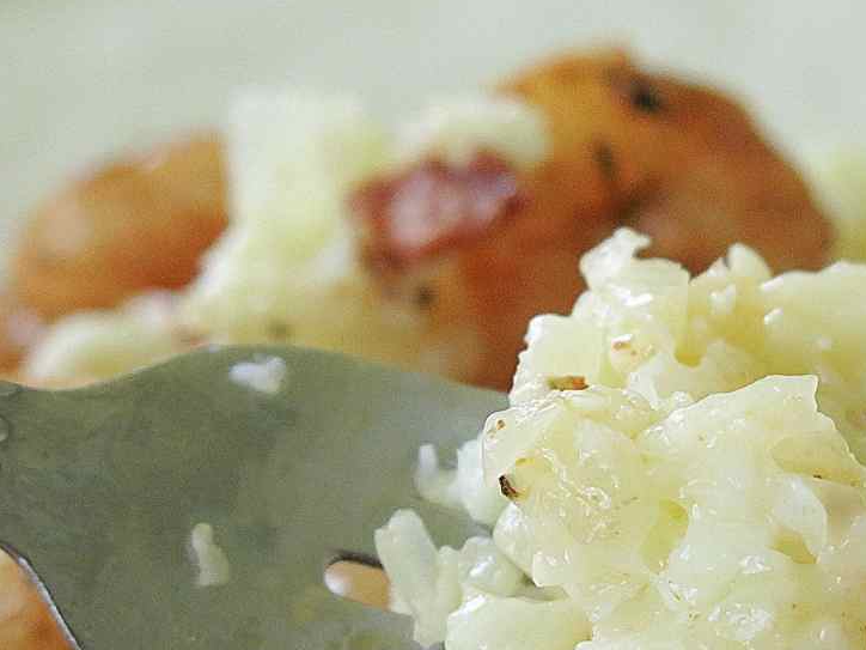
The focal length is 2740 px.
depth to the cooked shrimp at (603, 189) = 21.8 centimeters
